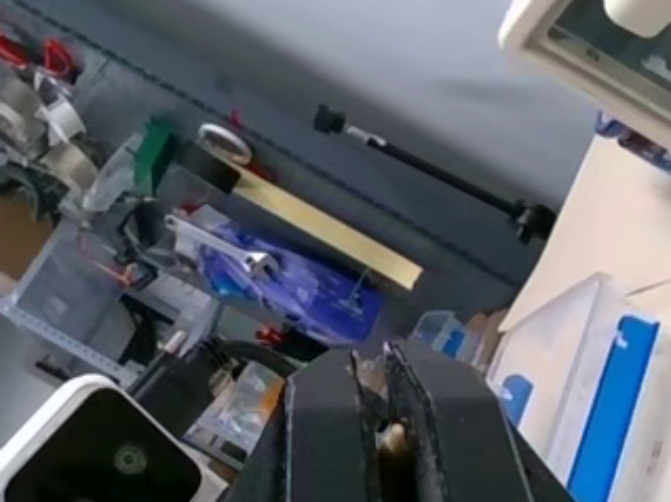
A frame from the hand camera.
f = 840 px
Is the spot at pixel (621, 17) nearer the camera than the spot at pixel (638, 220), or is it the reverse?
the spot at pixel (621, 17)
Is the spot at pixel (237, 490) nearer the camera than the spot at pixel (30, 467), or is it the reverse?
the spot at pixel (237, 490)
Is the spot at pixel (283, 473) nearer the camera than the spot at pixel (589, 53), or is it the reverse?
the spot at pixel (283, 473)
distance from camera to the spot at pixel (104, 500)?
22.2 centimeters
